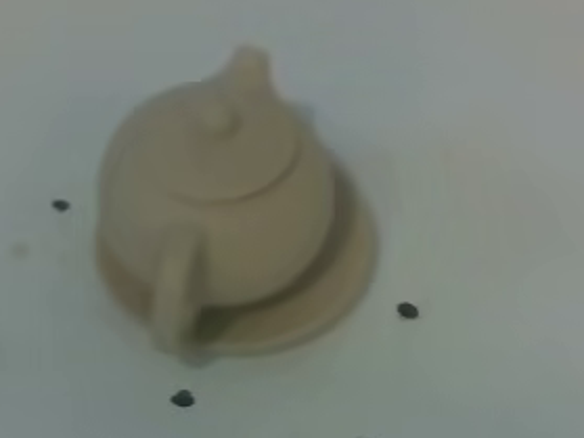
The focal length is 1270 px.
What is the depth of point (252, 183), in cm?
44.0
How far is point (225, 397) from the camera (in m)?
0.473
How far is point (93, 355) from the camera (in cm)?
48.6
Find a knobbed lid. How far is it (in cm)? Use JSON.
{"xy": [216, 141], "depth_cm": 44.5}
